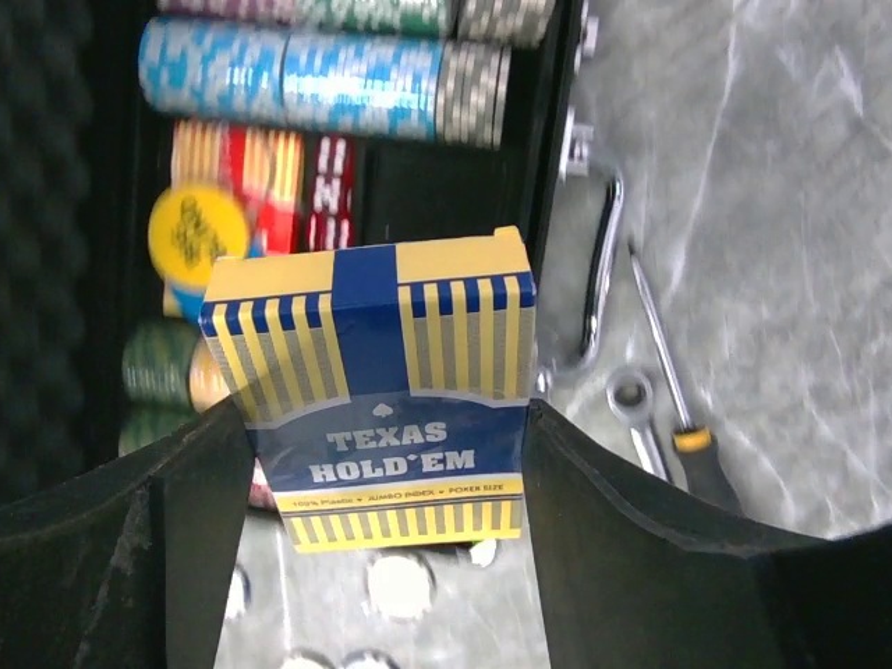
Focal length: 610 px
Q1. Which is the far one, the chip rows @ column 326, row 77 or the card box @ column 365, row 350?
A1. the chip rows

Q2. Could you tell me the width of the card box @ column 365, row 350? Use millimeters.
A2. 64 millimeters

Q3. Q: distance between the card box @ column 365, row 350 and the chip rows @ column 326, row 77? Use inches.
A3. 7.1 inches

